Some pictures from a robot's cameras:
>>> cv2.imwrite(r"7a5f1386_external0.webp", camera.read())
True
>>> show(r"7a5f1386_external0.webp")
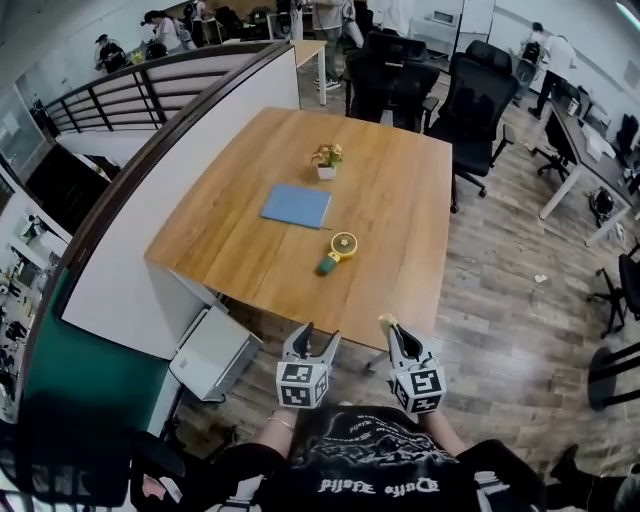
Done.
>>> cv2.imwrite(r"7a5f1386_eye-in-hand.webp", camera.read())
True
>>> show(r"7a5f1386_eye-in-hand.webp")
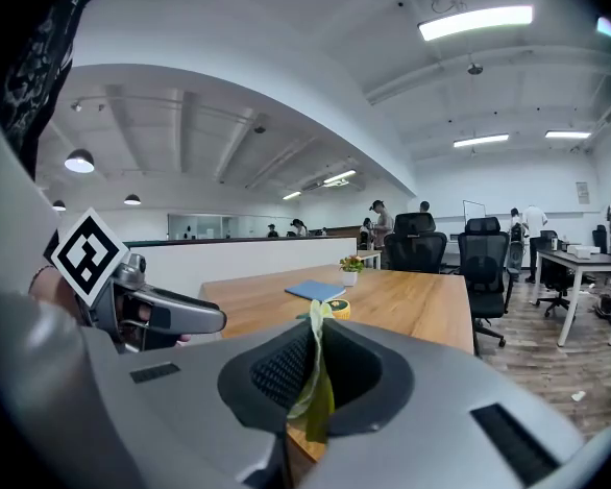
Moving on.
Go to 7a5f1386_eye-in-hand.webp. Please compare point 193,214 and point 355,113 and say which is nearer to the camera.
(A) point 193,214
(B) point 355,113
B
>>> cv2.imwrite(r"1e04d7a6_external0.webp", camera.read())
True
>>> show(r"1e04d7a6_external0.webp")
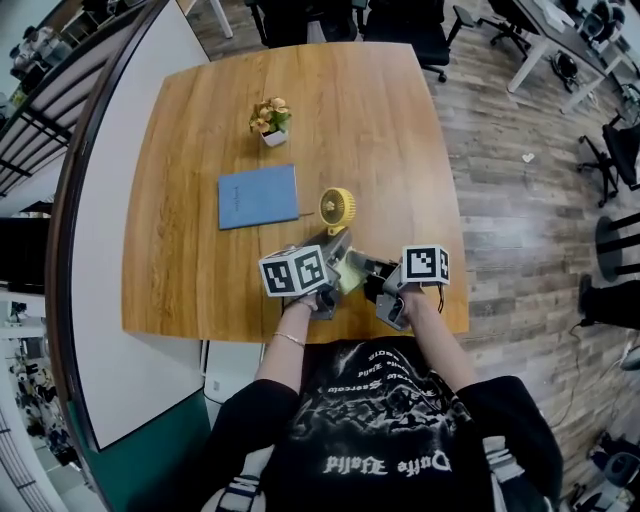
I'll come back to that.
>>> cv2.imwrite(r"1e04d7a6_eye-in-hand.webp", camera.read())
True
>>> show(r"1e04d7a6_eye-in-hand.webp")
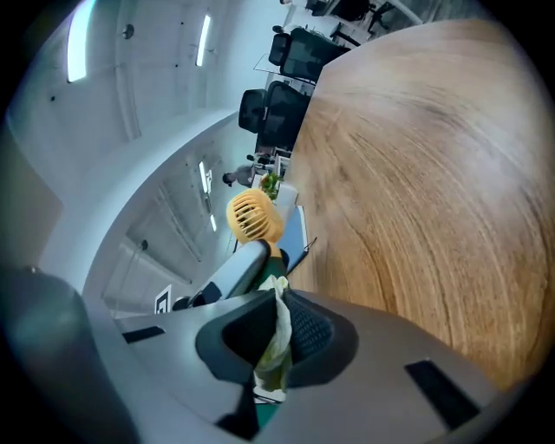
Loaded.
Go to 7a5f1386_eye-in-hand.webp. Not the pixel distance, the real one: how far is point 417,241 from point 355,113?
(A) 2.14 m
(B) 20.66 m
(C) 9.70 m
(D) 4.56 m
A
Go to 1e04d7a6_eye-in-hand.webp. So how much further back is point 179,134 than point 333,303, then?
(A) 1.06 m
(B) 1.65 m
B
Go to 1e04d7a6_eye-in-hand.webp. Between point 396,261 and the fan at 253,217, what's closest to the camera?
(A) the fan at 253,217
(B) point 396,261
B
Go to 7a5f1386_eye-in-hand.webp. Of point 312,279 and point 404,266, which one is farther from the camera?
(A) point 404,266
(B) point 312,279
A
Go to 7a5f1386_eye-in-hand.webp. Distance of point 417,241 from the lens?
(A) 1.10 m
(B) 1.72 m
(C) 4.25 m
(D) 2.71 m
A
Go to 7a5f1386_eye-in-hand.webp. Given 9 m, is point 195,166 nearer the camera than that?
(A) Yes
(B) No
A
